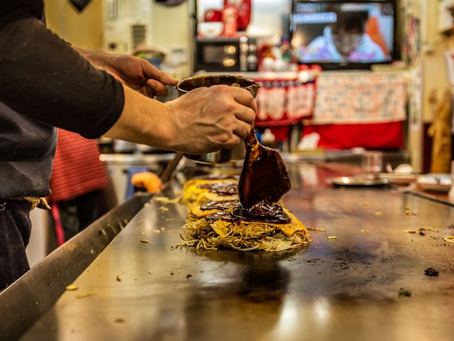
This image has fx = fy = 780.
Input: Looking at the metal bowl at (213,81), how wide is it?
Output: 130 mm.
